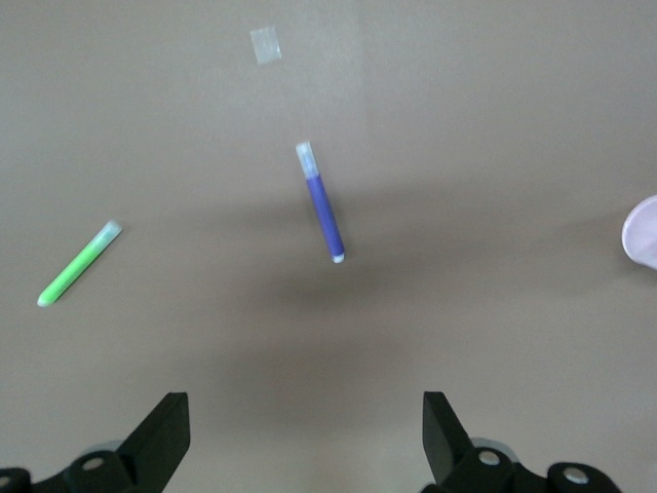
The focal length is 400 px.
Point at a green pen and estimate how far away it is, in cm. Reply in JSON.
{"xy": [77, 265], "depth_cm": 44.1}
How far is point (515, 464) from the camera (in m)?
0.10
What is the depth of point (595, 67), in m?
0.40
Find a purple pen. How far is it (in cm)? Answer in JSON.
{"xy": [322, 202], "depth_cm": 42.0}
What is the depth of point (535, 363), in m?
0.50
